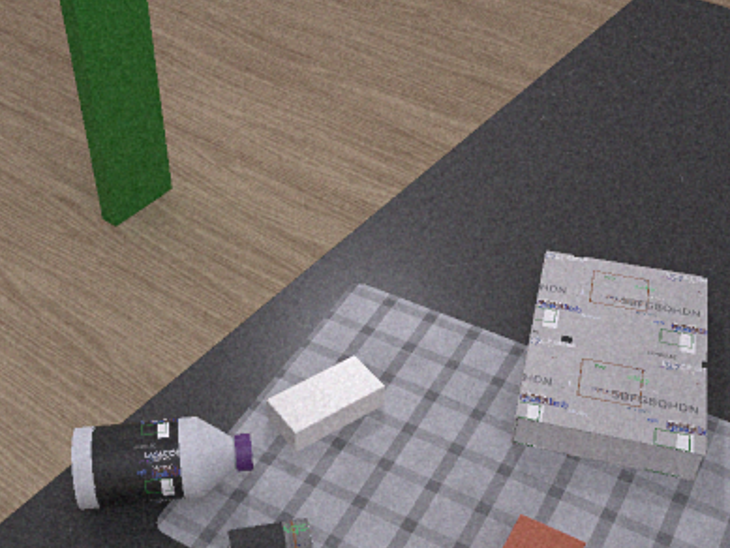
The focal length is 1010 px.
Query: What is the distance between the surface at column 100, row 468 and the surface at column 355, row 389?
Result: Approx. 22.8 cm
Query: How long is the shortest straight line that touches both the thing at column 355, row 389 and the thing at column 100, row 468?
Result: Approx. 3.6 cm
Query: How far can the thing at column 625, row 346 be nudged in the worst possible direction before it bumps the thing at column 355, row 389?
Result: Approx. 11.2 cm
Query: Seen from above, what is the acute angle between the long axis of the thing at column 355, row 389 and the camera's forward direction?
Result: Approx. 52°
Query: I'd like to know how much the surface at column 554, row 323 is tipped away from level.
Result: Approx. 0°
